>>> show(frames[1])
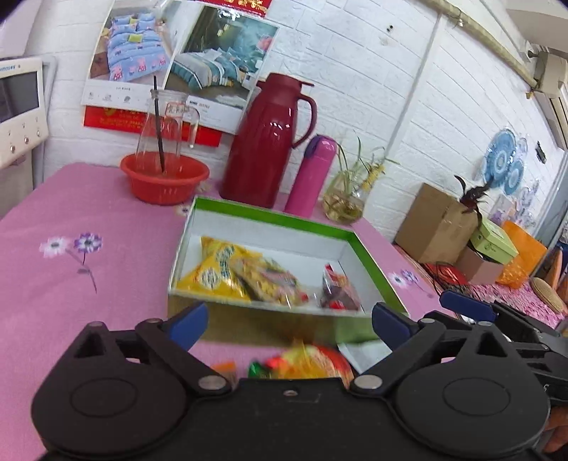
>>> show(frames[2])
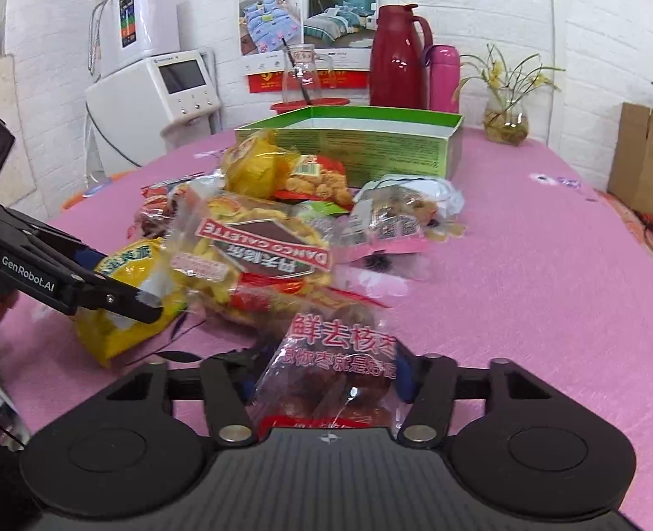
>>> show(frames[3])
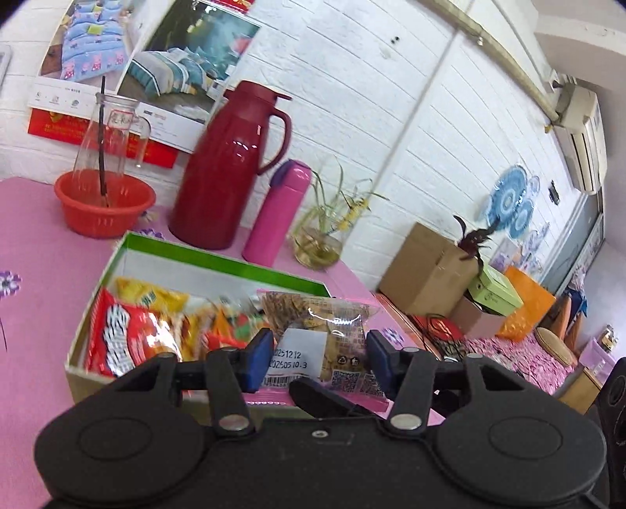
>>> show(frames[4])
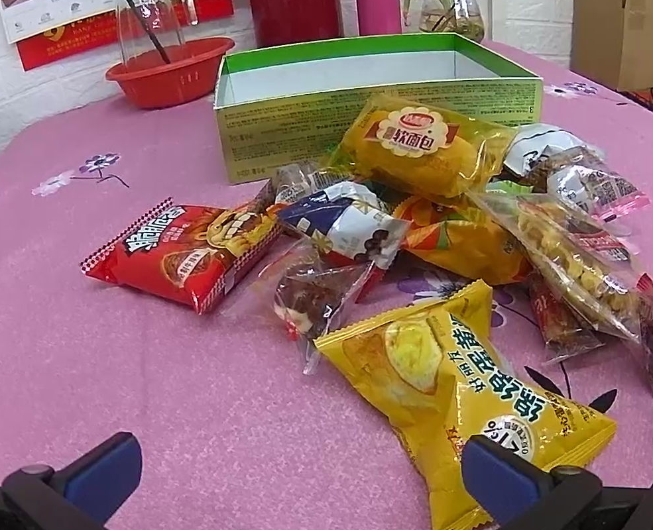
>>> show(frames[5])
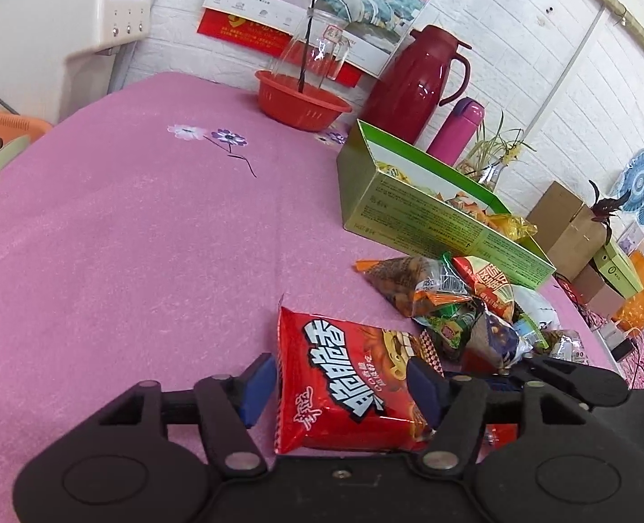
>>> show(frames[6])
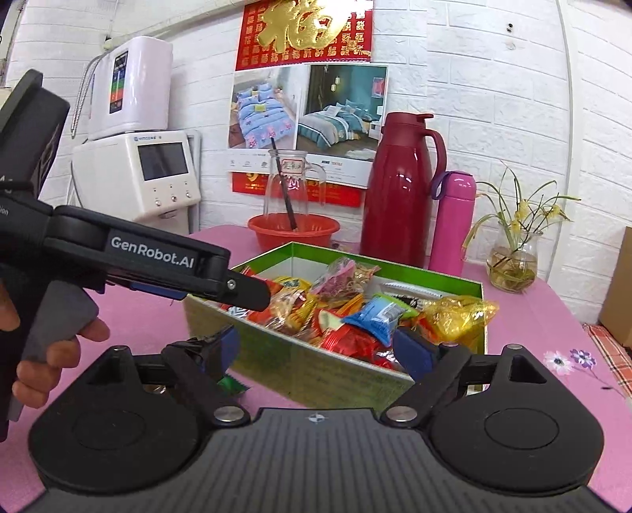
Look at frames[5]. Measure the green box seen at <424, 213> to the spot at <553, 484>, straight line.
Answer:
29.4 cm
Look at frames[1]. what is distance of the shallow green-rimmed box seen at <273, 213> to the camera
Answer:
42.1 cm
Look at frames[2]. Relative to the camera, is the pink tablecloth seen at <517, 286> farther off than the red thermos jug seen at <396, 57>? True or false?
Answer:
false
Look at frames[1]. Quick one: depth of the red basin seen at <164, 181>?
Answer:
40.5 cm
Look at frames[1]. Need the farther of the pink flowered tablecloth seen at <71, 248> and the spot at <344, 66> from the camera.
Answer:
the spot at <344, 66>
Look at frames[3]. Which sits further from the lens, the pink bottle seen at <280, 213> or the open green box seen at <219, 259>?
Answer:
the pink bottle
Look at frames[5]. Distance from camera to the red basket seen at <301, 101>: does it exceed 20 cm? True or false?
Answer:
true
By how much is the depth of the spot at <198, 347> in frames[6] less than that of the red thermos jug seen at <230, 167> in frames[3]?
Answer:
35.8 cm
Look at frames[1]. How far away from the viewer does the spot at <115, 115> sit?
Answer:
46.0 cm
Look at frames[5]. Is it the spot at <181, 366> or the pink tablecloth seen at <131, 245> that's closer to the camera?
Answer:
the spot at <181, 366>
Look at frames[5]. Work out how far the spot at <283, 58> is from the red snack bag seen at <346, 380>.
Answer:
53.9 cm
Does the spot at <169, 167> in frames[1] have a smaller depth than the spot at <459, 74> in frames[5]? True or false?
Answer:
true
